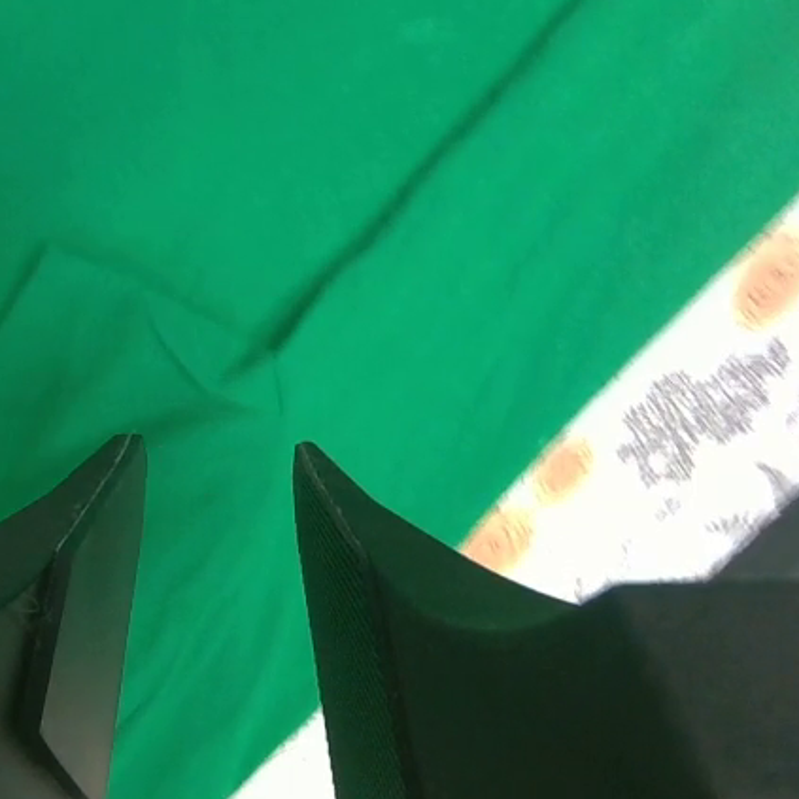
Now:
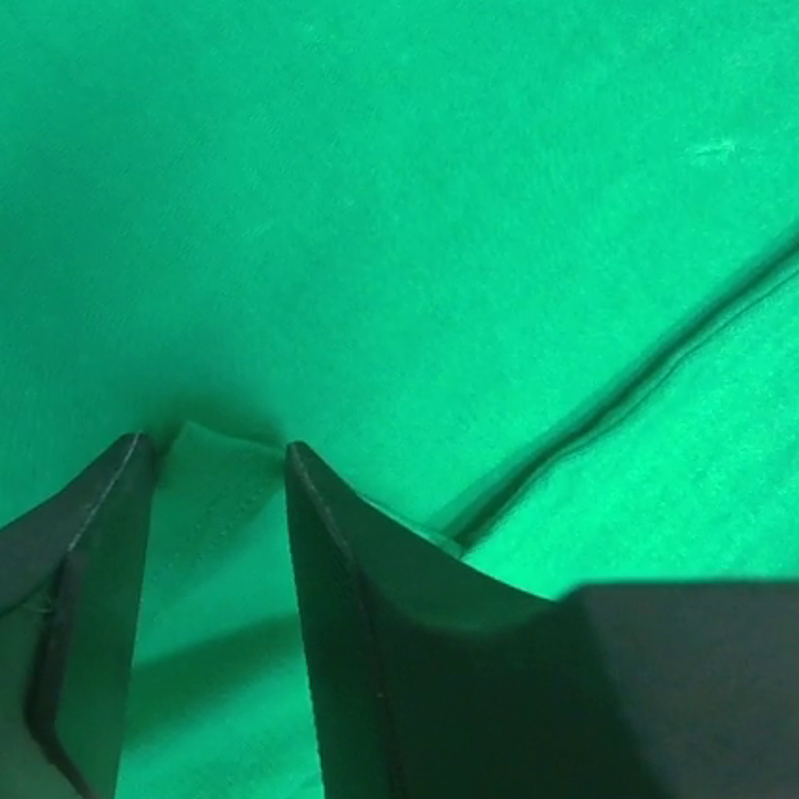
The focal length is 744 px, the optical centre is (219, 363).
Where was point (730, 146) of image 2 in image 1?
[429, 24]
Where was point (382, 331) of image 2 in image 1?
[196, 172]
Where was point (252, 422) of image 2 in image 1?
[103, 250]
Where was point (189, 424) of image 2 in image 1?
[52, 249]
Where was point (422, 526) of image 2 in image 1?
[247, 337]
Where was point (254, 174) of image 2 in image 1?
[84, 46]
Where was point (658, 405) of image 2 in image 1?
[412, 230]
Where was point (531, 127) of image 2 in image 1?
[286, 9]
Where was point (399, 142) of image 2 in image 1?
[190, 20]
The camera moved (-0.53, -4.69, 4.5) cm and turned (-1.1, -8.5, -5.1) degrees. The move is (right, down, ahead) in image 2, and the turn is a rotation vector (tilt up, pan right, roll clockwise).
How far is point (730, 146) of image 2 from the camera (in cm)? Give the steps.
Same point in image 1: (429, 24)
Lens distortion: too large to triangulate
Estimated depth ≈ 14.3 cm
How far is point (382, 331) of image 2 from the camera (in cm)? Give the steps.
Same point in image 1: (196, 172)
Lens distortion: small
Corrected for the turn = (196, 172) rotated by (1.1, 8.5, 5.1) degrees = (325, 159)
Parallax in y = 159 - 331 = -172 px
Pixels from centre = 159 - 363 = -204 px
Depth = (focal length * move down - pixels from centre * move ahead) / parallax = (744 * (-4.69) - (-204) * 4.5) / (-172) = (-3489.36 - (-918)) / (-172) = -2571.36 / (-172) = 14.9 cm
